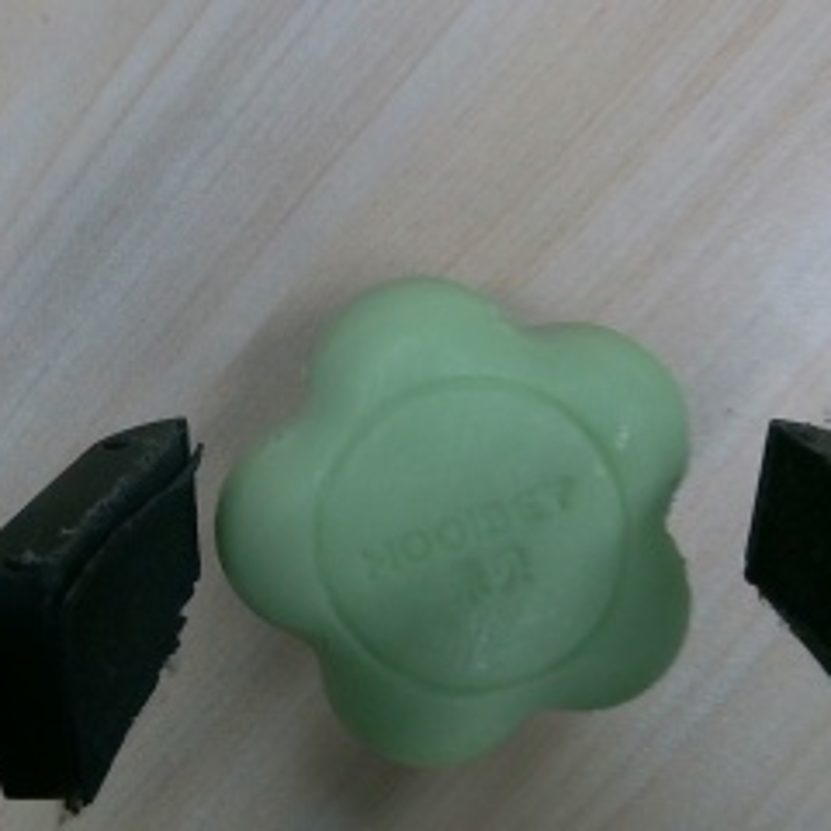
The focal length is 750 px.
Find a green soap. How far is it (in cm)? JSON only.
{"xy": [441, 534], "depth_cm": 9.3}
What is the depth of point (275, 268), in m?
0.13
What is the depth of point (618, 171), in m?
0.13
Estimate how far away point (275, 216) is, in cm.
12.5
